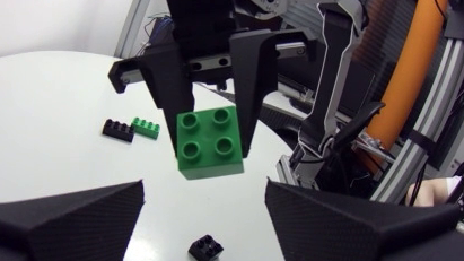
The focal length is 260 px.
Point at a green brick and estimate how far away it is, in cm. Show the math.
Location: (210, 144)
Opposite edges: (176, 147), (239, 138)
Size in pixels = √((239 - 176)² + (147 - 138)²) = 64 px
True size ≈ 3.1 cm
Depth = focal length · true size / size in pixels = 260 · 3.1 / 64 = 12.6 cm
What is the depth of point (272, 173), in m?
0.609
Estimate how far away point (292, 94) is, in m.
2.101
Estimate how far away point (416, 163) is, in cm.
24.0
